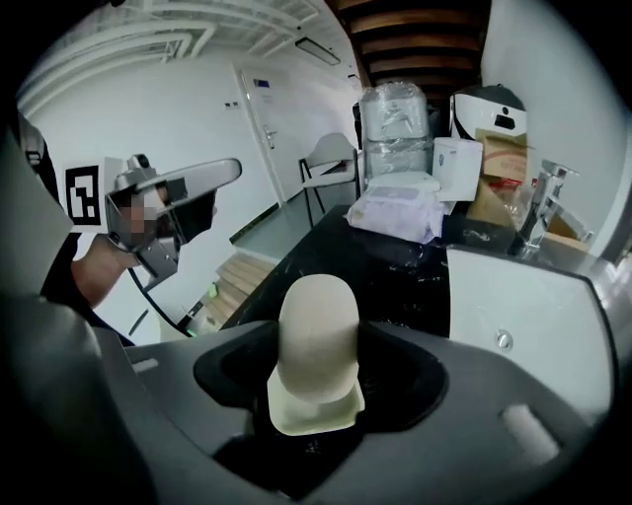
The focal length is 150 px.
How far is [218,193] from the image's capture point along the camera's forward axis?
1.452m

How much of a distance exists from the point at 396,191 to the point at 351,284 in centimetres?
19.0

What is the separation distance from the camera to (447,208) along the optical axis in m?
0.827

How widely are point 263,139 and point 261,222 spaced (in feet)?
3.753

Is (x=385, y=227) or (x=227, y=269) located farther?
(x=227, y=269)

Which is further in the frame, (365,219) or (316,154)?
(316,154)

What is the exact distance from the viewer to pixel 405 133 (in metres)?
0.845

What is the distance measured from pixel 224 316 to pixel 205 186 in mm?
1408

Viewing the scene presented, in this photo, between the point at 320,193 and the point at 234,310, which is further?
the point at 320,193

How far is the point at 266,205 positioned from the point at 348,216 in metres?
1.986

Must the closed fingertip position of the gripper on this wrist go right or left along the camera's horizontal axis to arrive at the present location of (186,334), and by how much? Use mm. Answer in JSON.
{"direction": "left", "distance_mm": 1162}

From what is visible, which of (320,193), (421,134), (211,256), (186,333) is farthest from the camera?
(320,193)

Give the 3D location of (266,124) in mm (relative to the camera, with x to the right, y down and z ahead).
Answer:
(-684, -1706, 1632)

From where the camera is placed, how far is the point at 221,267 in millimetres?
1579

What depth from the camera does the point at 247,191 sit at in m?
1.749

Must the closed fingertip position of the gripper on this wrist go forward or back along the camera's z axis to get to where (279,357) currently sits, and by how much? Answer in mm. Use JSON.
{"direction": "back", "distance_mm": 24}

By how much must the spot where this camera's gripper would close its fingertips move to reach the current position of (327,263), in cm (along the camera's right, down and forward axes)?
(2.6, -2.8, 15.2)

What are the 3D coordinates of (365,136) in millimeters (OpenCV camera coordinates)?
(408, -937, 1031)

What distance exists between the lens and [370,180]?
93.8 centimetres

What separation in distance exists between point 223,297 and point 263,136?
2032 mm

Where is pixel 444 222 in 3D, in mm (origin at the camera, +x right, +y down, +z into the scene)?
(280, -60, 265)

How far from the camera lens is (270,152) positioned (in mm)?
1818

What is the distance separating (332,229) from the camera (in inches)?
13.24

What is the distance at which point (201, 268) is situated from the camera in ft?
4.676

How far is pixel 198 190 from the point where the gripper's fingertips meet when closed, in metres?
0.153

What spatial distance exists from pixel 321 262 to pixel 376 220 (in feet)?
0.427

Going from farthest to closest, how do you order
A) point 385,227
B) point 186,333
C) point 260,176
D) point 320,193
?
point 320,193
point 260,176
point 186,333
point 385,227
